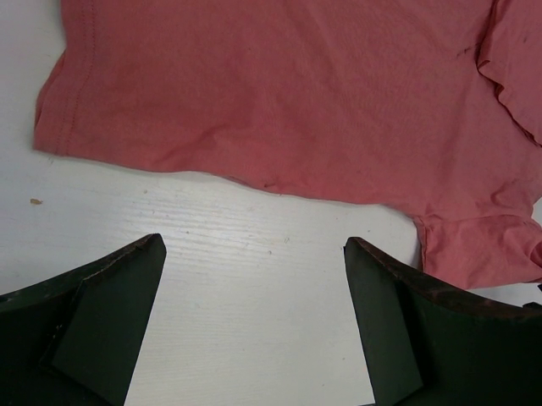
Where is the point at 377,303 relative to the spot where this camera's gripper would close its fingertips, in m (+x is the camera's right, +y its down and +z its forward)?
(0.042, 0.014, -0.043)

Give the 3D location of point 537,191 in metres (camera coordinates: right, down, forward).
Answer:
(0.385, -0.021, 0.463)

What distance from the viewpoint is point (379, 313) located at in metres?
0.10

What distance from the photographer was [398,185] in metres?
0.35

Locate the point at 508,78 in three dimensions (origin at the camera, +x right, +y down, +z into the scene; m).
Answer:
(0.278, -0.146, 0.375)

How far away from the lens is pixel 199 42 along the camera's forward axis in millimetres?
240

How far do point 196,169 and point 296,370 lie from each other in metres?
0.24

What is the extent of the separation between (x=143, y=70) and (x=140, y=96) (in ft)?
0.06

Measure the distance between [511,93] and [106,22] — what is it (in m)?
0.43

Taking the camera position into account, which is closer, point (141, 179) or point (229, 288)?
point (141, 179)

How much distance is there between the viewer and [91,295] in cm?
9.0

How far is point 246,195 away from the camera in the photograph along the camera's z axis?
0.940 feet

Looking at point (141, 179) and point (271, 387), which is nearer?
point (141, 179)

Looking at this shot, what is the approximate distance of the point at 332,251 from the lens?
340mm

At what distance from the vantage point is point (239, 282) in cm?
30.3

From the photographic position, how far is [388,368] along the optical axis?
98 millimetres

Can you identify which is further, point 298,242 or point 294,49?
point 298,242

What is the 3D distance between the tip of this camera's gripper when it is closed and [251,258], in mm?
157

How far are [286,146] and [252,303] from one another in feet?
0.49

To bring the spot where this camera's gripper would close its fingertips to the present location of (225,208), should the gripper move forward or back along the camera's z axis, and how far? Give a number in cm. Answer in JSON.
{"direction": "forward", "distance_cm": 13.2}

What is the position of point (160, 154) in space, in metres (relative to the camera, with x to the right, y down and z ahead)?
(-0.077, -0.038, 0.246)

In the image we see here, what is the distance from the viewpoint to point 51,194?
22.6 centimetres

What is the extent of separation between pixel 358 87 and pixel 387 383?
0.877 feet

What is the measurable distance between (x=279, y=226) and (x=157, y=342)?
0.15m

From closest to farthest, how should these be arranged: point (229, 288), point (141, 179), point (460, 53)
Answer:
point (141, 179) → point (229, 288) → point (460, 53)

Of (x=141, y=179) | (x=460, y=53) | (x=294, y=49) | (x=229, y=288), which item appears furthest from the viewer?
(x=460, y=53)

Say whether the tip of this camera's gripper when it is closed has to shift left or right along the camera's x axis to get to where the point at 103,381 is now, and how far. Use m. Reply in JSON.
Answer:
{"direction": "left", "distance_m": 0.042}
